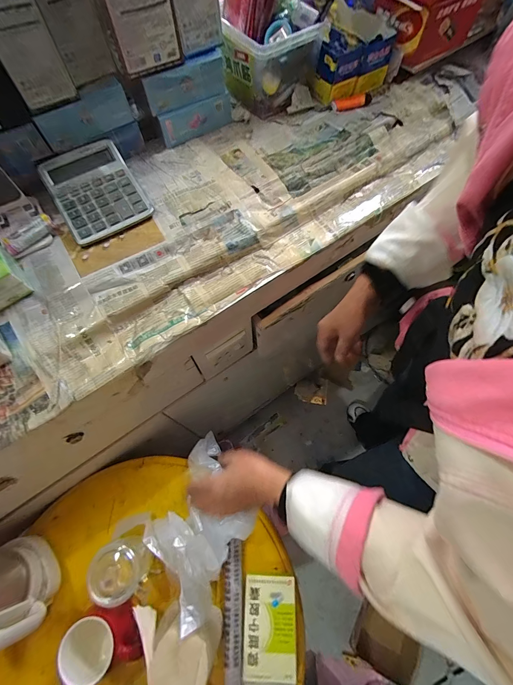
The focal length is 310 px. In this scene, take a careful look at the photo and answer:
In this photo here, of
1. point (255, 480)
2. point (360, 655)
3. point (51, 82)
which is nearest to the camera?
point (255, 480)

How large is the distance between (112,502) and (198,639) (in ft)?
1.03

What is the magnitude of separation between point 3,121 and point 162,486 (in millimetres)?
672

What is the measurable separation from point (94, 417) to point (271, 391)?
900 millimetres

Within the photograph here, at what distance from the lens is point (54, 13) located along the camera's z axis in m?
0.41

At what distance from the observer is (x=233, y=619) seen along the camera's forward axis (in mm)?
529

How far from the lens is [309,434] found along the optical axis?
1296 mm

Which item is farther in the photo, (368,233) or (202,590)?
(368,233)

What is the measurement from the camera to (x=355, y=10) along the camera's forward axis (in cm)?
66.0

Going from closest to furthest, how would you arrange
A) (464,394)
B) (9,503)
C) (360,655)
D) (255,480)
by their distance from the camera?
(464,394), (255,480), (9,503), (360,655)

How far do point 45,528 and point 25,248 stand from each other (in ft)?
1.76

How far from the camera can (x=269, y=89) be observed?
58.6 cm

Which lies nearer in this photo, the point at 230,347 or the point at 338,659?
the point at 230,347

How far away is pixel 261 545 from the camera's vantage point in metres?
0.61

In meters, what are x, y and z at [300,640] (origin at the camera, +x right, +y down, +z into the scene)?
(0.076, 0.515, 0.531)

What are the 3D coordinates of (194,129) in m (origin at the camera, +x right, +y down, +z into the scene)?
(-0.120, -0.410, 0.592)

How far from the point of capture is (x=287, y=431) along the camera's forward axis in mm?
1304

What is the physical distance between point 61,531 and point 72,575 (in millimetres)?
82

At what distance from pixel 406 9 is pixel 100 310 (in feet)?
2.59

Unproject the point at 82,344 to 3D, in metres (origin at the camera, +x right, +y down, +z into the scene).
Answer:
(-0.254, 0.003, 0.446)

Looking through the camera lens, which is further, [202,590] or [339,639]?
[339,639]

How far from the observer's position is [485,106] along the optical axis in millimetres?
252

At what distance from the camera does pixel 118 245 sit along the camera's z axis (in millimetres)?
492
